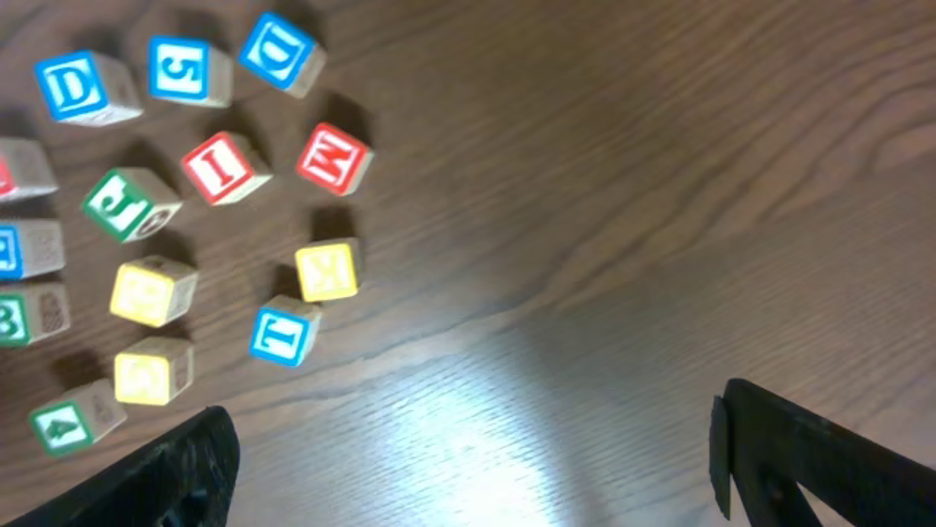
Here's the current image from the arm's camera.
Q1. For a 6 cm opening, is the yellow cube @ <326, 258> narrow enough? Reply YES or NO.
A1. YES

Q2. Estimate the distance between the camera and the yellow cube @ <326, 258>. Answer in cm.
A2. 26.9

